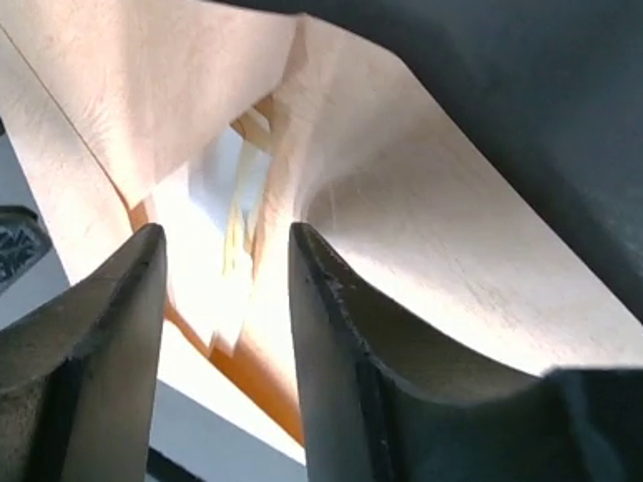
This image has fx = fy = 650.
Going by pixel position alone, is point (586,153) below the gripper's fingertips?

no

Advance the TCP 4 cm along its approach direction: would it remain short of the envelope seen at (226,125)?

no

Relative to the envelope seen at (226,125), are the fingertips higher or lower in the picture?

lower

